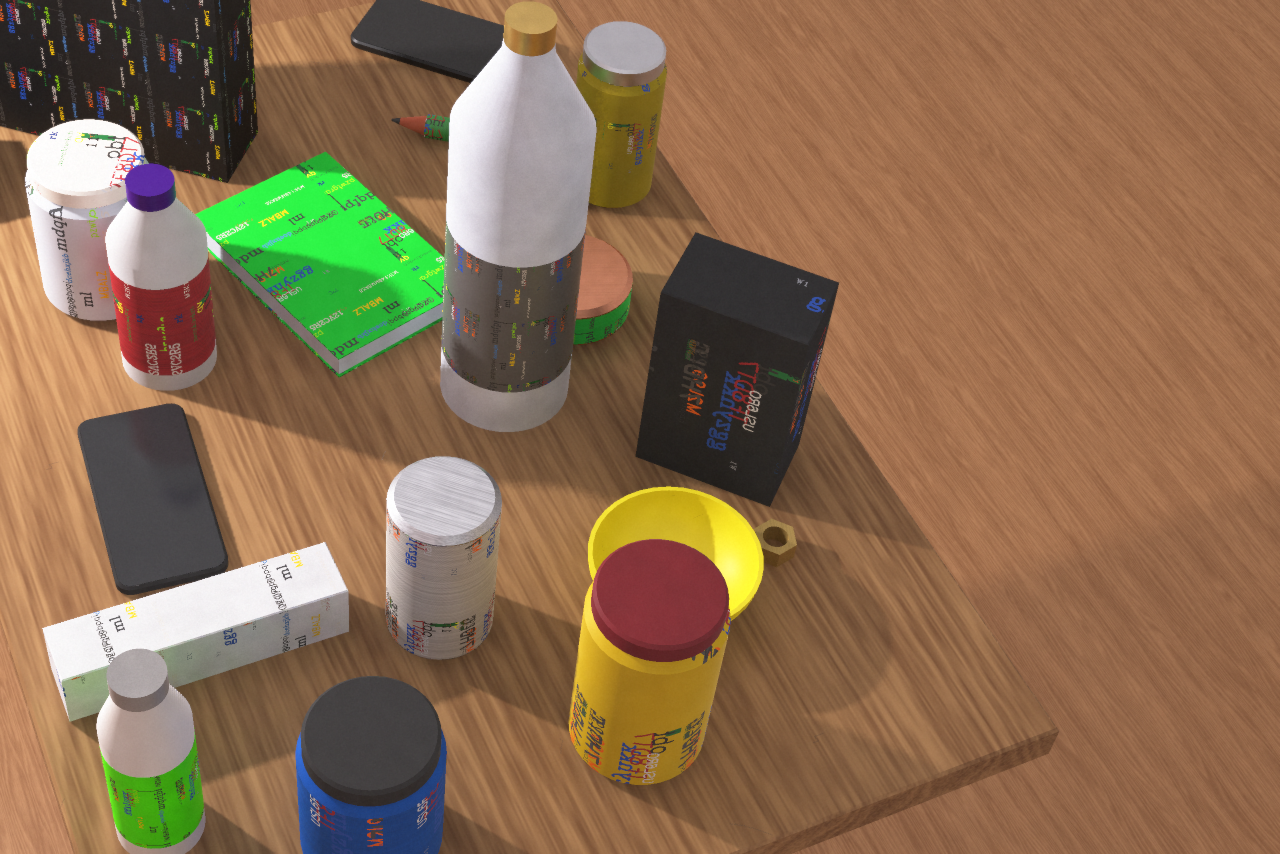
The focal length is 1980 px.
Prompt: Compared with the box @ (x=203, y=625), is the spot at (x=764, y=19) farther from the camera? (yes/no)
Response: yes

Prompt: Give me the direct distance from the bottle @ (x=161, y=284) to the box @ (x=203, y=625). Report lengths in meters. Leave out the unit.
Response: 0.23

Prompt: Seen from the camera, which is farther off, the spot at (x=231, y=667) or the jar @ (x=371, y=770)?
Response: spot at (x=231, y=667)

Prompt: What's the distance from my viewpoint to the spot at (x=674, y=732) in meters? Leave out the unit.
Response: 1.12

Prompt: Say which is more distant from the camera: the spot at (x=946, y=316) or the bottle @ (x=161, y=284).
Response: spot at (x=946, y=316)

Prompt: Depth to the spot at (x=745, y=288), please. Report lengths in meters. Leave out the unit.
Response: 1.22

